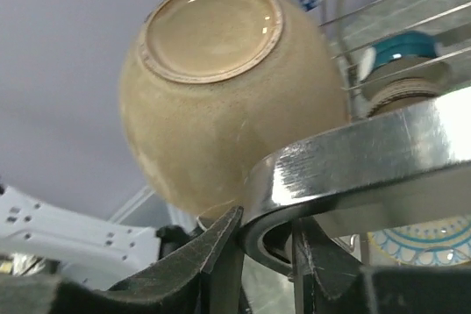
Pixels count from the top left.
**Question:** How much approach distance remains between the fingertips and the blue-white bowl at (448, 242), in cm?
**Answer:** 13.8 cm ahead.

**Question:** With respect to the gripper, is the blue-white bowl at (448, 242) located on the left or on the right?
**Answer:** right

